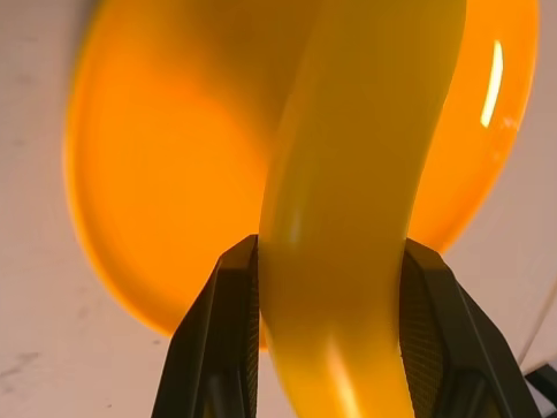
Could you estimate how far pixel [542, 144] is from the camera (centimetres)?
27.2

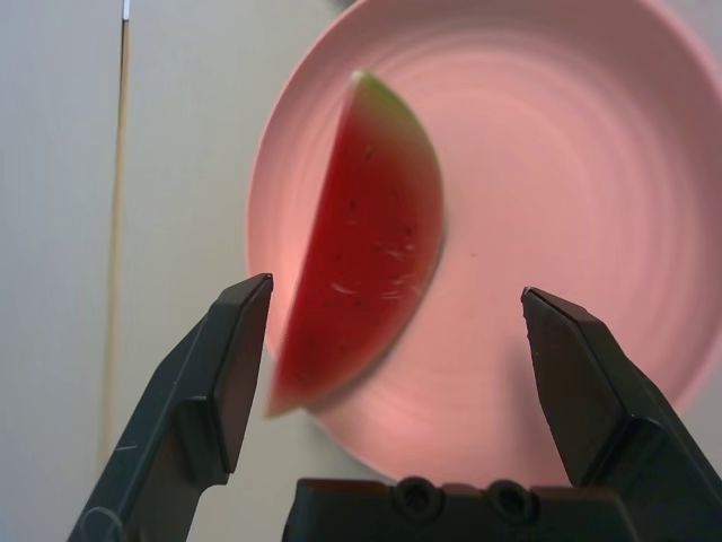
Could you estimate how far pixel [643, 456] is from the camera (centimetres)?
7.8

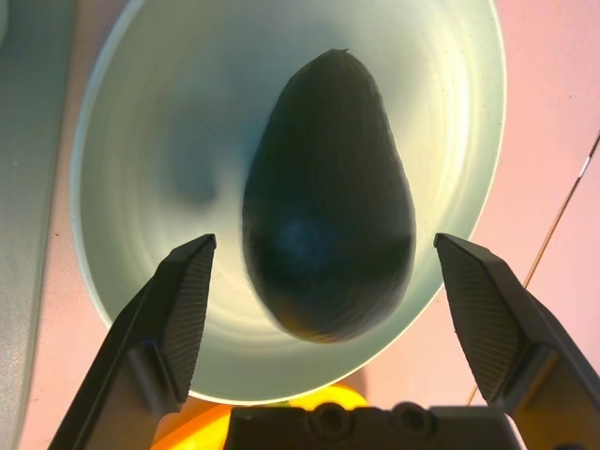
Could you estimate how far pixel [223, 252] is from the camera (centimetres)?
15.8

